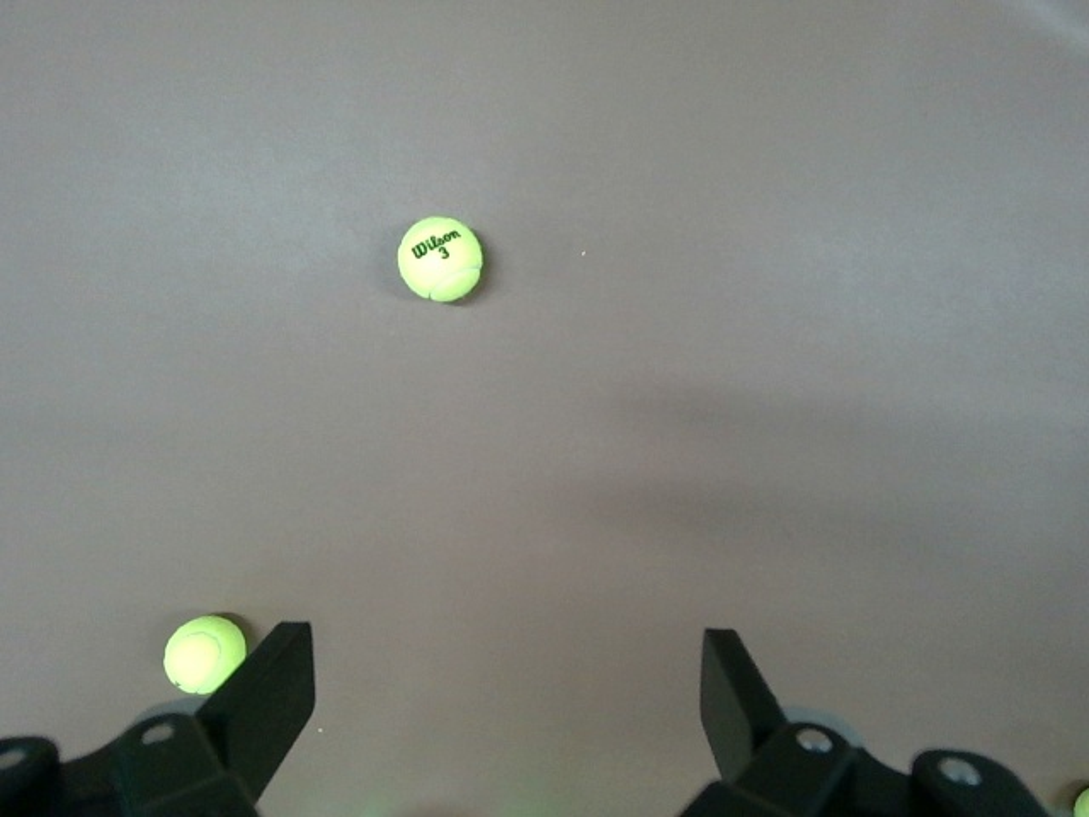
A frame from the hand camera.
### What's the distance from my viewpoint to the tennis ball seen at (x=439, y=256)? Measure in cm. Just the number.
51.9

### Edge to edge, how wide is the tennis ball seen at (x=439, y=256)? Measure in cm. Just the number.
6.7

